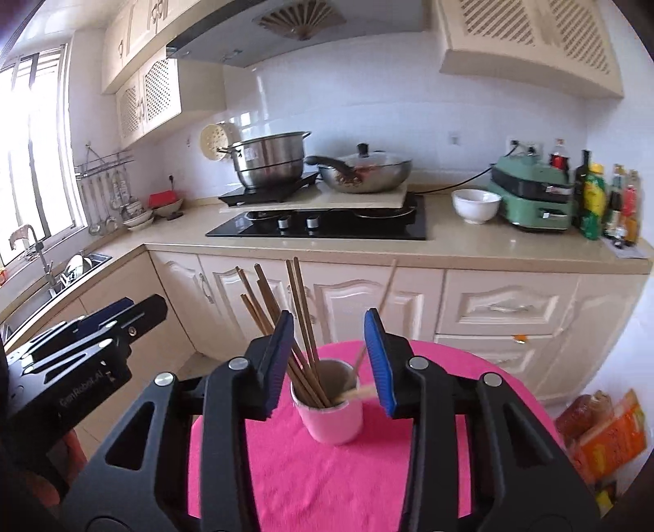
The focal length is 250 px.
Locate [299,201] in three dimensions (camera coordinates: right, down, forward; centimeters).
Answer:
(-9.1, -15.8, 78.5)

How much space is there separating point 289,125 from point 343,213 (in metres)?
0.59

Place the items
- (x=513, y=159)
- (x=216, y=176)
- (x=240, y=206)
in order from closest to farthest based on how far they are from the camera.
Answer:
(x=513, y=159), (x=240, y=206), (x=216, y=176)

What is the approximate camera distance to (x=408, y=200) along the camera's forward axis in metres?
0.89

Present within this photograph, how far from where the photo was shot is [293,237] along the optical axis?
73.6 centimetres

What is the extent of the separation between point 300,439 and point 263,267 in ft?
1.75

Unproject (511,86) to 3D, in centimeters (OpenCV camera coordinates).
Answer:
(76.4, -69.0, 66.5)

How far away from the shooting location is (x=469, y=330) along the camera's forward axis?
60.3 centimetres

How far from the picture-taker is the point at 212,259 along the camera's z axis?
816 millimetres

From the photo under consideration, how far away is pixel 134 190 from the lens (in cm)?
130.7

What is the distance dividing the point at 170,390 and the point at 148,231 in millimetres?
1443

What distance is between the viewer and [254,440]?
11.09 inches

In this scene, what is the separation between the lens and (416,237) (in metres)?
0.62

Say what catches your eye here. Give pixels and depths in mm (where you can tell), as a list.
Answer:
- chopsticks [301,319]: 298 mm
- cup [330,413]: 230 mm
- pink tabletop [311,483]

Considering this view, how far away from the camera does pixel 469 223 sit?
67.1 cm

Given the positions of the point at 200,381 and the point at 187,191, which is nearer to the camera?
the point at 200,381

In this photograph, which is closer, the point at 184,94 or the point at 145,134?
the point at 184,94

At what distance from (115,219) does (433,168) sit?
1838 millimetres
